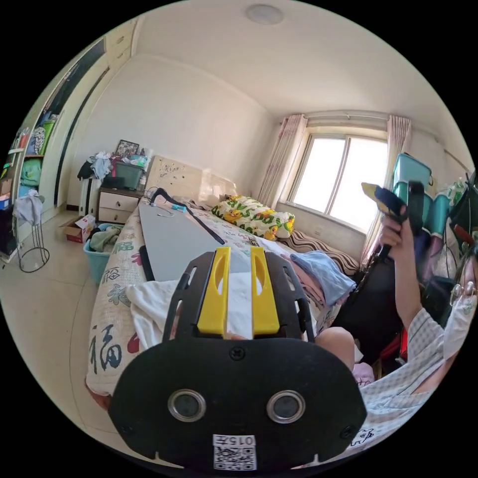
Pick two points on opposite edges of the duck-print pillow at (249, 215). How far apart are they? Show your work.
Physical size ~ 117.3 cm
Edge pixels: (219, 203), (291, 232)
Size in pixels = sqrt((291 - 219)**2 + (232 - 203)**2) = 78 px
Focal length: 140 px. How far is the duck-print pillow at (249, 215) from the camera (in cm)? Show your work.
Depth = focal length * physical size / size in pixels = 140 * 117.3 / 78 = 210.5 cm
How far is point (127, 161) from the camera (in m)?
1.42
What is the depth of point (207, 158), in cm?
244.2
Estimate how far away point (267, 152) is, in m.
2.90
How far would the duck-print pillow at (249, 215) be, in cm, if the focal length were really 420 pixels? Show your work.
Depth = focal length * physical size / size in pixels = 420 * 117.3 / 78 = 631.6 cm
